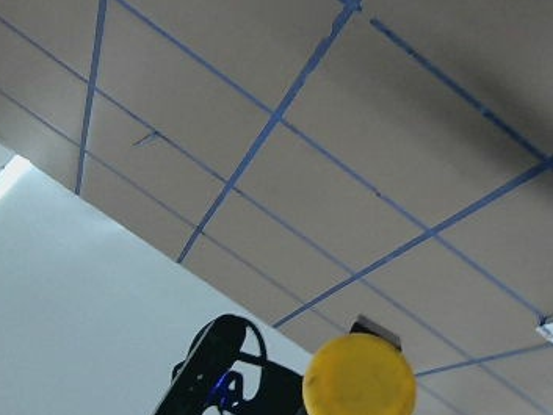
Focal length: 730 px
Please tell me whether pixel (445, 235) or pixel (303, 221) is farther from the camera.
Pixel (303, 221).
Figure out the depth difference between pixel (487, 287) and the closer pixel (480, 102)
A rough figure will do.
10 inches.
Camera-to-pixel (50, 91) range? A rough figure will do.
46 inches.
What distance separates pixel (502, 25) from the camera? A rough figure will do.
23 inches.
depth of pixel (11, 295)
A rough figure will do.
96 inches.
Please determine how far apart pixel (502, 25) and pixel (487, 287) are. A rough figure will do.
17 inches.
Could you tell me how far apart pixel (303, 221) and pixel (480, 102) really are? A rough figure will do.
17 inches.
